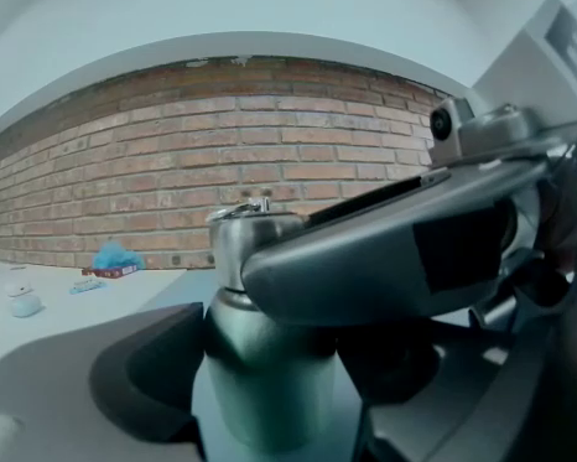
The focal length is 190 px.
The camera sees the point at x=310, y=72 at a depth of 0.510 meters.
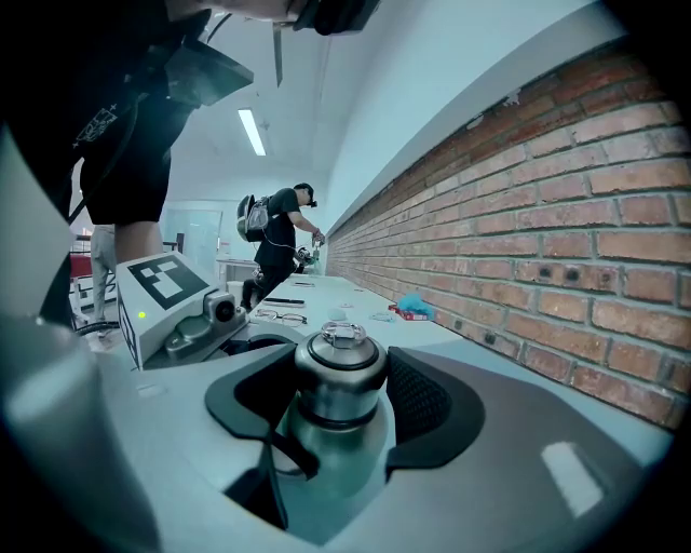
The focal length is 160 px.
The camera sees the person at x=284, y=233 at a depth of 1.221 meters.
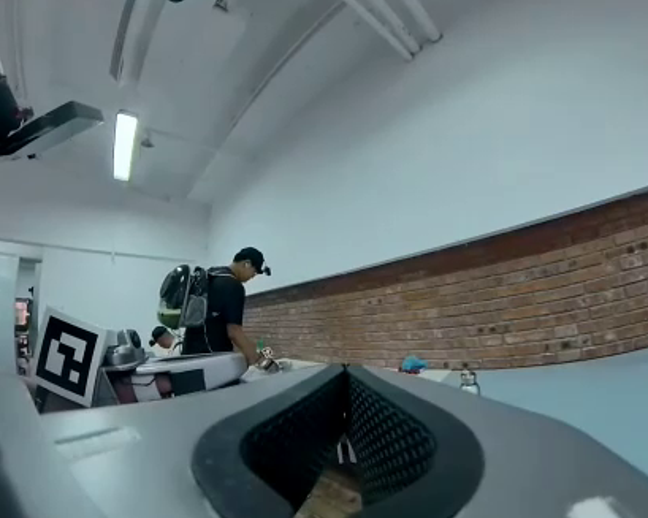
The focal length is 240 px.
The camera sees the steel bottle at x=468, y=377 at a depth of 0.663 meters.
